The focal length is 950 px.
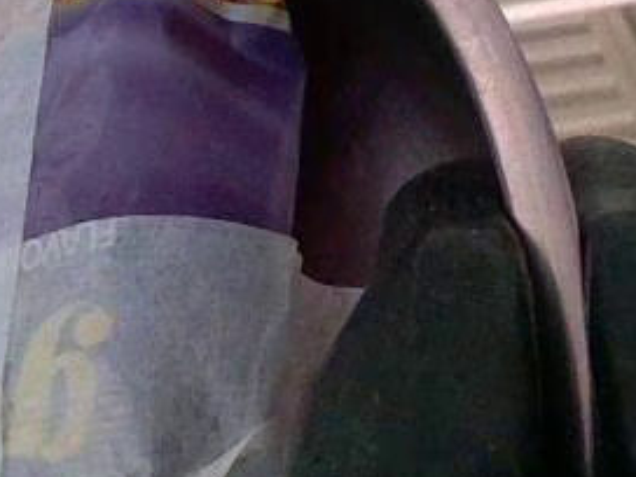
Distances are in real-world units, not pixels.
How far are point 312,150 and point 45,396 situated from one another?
0.05m

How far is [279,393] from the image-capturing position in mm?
95

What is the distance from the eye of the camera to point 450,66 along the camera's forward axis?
0.308 feet

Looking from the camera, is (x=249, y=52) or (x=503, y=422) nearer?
(x=503, y=422)

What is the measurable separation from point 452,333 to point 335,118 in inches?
2.60

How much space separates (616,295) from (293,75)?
61mm

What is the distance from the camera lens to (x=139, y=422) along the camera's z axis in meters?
0.09

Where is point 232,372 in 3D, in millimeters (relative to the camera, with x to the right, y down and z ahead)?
(-8, 13, 95)

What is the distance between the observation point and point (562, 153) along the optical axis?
0.09 meters

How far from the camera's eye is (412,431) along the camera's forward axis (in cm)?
6.2

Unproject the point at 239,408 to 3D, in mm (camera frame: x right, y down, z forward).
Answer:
(-7, 16, 93)

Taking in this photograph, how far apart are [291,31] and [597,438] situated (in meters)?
0.08

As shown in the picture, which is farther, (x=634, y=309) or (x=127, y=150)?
(x=127, y=150)

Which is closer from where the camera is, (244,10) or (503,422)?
(503,422)

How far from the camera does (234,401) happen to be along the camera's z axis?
9.3 centimetres

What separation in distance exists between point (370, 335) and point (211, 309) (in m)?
0.03

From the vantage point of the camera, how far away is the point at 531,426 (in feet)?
0.20

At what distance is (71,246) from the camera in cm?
10.0

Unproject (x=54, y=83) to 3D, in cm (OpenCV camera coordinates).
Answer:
(-3.0, -1.8, 11.2)

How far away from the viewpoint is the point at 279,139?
0.11m
